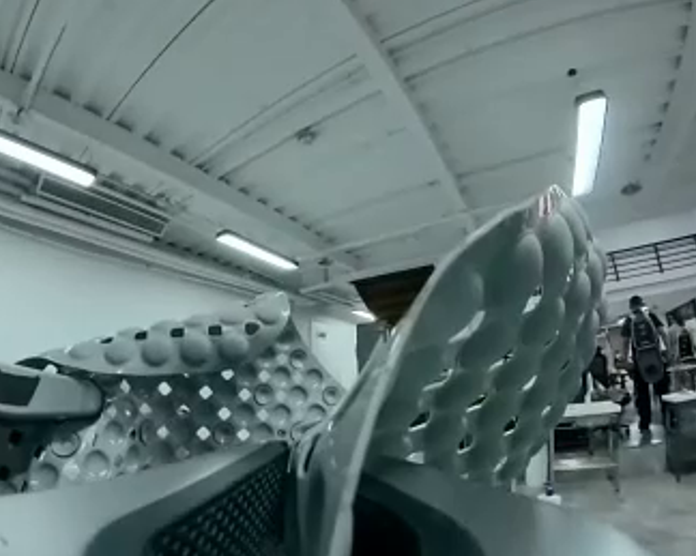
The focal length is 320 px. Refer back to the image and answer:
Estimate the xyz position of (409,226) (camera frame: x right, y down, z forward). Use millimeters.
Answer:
(655, -547, 3454)

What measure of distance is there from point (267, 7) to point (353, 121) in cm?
93.9

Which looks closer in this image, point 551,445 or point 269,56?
point 269,56

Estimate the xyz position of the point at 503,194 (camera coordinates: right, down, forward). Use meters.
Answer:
(1.506, -0.799, 3.001)

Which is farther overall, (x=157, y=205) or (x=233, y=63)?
(x=157, y=205)

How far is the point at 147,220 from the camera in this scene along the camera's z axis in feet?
8.76

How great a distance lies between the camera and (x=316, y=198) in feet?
9.73

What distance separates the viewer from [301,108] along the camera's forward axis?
6.298ft

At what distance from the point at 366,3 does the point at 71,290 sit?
11.108 ft

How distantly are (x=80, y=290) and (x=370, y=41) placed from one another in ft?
10.79

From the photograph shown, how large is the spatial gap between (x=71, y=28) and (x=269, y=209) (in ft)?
7.15

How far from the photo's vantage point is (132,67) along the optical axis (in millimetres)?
1406

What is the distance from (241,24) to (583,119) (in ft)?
6.32

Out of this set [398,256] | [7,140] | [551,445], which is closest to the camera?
[7,140]

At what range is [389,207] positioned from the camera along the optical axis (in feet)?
10.44

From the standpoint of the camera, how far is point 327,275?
4.63 m

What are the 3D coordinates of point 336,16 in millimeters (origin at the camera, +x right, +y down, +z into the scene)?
(-17, -1159, 1222)

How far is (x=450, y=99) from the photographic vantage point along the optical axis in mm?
1912

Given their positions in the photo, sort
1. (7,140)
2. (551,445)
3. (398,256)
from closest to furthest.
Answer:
(7,140) → (551,445) → (398,256)

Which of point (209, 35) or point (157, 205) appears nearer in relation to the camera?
point (209, 35)

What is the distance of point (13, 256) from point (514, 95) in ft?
13.75

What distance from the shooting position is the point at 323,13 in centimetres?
133.1

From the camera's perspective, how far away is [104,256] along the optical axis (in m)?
2.83
